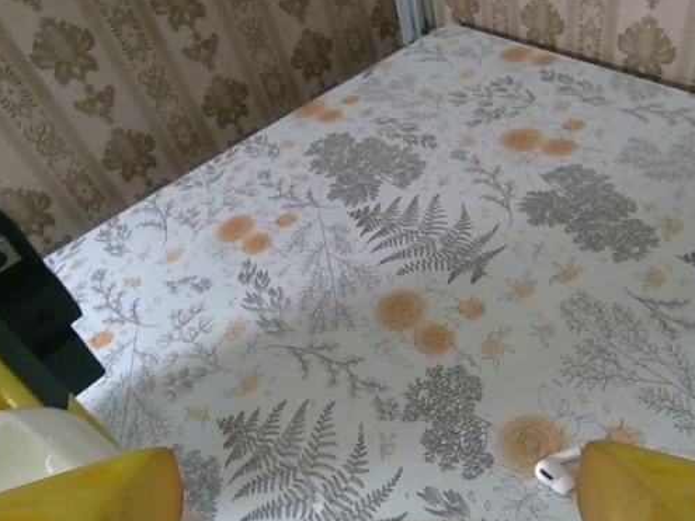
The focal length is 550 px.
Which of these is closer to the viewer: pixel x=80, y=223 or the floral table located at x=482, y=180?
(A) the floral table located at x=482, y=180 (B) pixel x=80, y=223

A

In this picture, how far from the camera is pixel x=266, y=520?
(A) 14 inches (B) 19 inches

A

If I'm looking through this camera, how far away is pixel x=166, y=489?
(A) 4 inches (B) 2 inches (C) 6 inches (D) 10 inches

A

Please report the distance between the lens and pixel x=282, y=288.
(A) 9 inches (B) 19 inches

B

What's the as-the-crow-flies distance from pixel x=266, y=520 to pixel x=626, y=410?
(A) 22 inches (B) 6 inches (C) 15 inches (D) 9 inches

D

